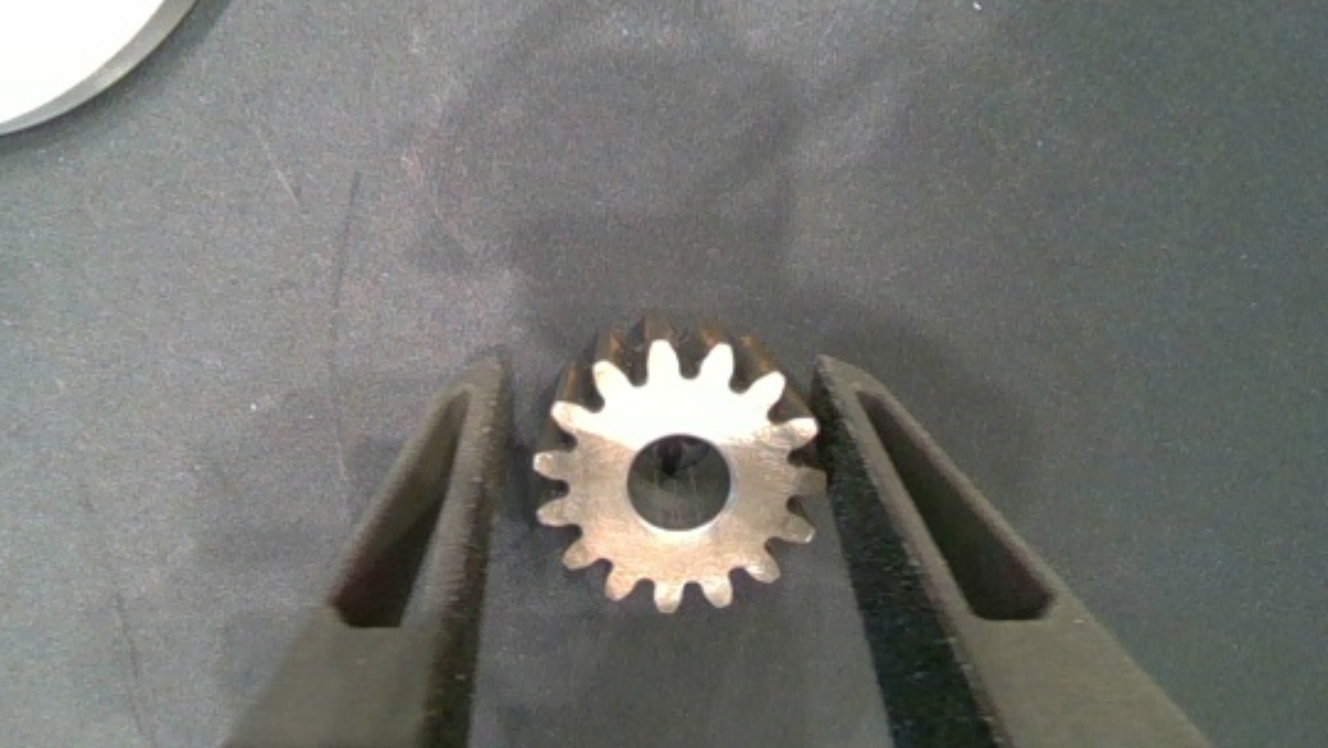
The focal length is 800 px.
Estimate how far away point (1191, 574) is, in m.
0.141
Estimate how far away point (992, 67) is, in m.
0.119
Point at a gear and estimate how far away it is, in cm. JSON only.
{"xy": [682, 476], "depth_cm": 12.7}
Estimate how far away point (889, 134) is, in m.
0.122
